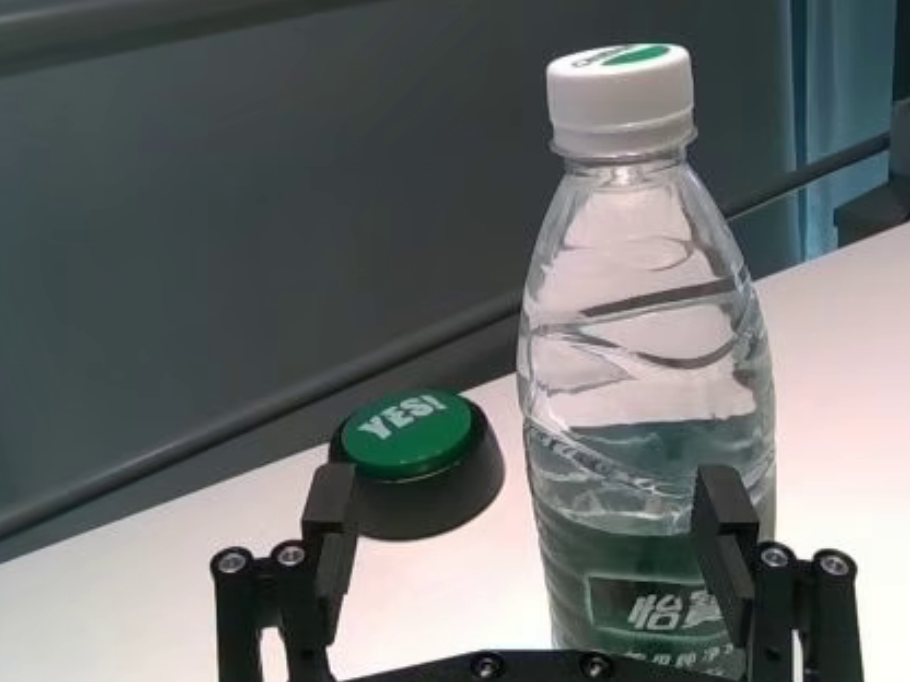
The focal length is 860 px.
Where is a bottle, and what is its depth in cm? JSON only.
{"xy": [646, 383], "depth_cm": 18.8}
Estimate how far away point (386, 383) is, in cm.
106.5
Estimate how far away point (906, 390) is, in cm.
45.2
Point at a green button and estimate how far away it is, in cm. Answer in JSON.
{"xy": [403, 438], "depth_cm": 40.7}
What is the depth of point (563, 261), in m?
0.199
